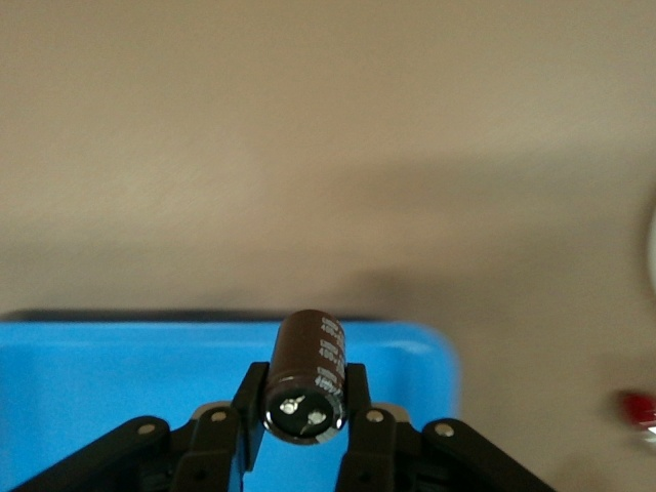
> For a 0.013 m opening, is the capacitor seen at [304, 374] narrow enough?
No.
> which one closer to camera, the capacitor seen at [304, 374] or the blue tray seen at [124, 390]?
The capacitor.
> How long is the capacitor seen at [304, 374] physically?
0.050 m.
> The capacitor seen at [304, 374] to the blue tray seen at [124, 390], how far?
0.205 m.
